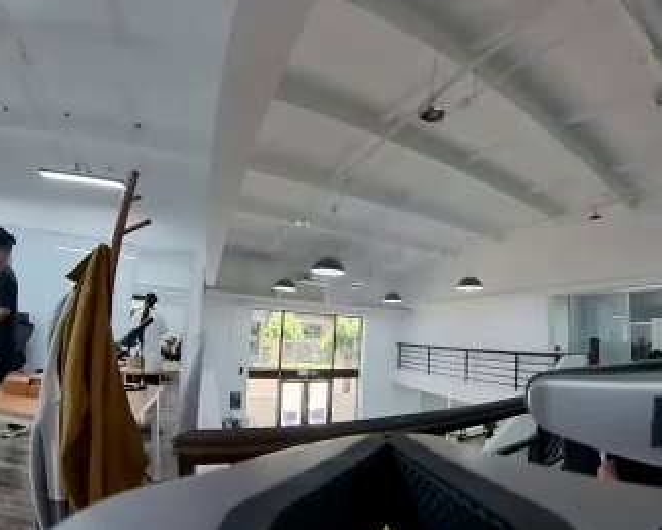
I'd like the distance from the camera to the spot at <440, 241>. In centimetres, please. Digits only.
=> 649.8
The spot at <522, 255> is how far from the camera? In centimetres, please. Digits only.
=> 550.8
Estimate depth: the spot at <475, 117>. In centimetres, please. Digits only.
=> 307.7
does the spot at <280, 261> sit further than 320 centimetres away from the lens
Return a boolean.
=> true
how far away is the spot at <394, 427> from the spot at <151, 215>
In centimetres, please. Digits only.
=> 509.9
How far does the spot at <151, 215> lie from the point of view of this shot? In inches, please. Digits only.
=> 185.9
